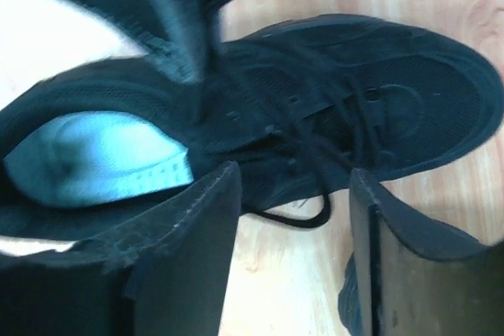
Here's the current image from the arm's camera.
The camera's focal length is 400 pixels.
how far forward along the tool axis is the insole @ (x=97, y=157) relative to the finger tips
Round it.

4 centimeters.

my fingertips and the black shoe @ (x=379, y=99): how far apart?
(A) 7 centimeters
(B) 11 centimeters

(A) 7 centimeters

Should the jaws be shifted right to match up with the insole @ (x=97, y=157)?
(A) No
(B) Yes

(A) No

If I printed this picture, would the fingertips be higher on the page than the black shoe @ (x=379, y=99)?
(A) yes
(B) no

(B) no

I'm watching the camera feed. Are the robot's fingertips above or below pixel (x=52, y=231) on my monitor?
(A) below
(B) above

(B) above

